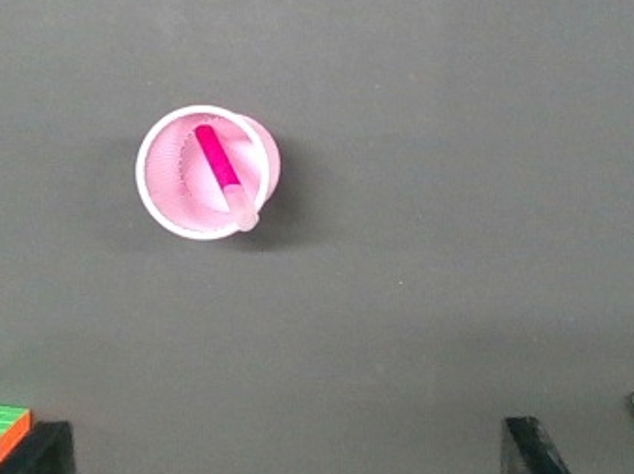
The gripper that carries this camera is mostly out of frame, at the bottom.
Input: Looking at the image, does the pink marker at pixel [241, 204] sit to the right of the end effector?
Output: no
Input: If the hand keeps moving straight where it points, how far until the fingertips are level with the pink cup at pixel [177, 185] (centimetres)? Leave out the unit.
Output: 40.2
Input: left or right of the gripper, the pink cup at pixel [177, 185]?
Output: left
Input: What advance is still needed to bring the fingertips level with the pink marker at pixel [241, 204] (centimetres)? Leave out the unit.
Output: 33.6
